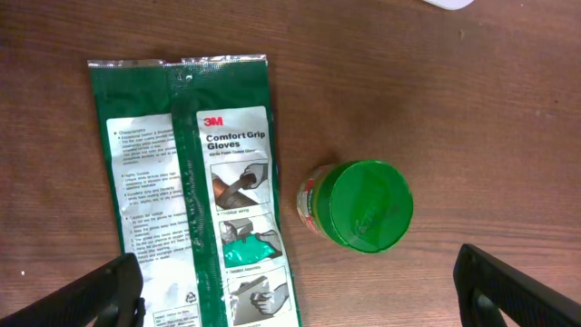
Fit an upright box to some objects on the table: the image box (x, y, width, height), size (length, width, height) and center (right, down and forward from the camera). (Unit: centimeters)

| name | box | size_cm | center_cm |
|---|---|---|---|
| green-lidded container | [297, 161, 116, 92] | [6.8, 6.2, 8.5] | [4.4, 3.3, 24.4] |

